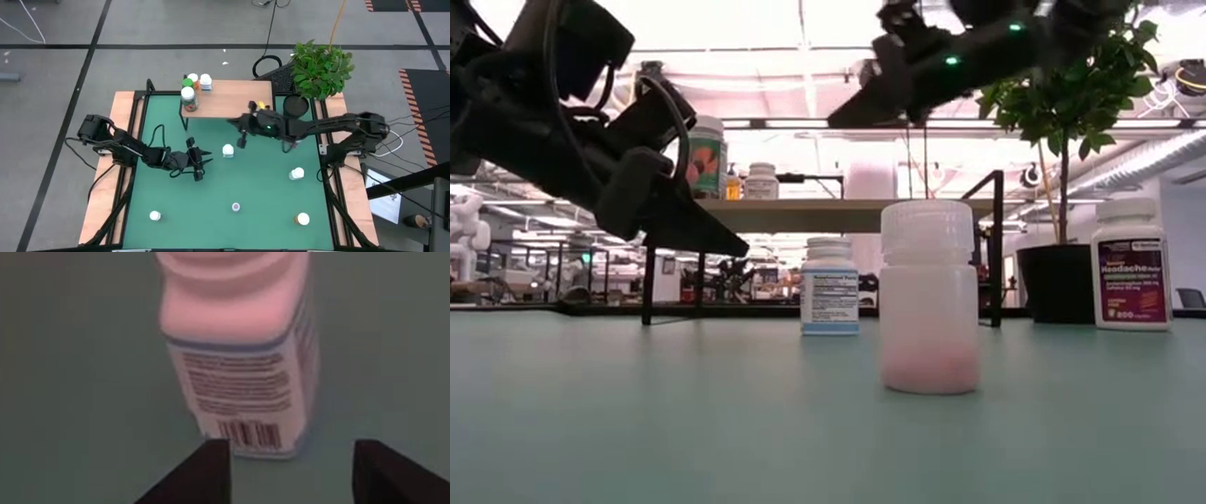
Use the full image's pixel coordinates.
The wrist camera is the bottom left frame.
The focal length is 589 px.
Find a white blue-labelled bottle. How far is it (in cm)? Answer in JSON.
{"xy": [231, 307], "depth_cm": 15.0}
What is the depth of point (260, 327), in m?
0.15
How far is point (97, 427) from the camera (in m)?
0.21
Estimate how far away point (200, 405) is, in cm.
17.8
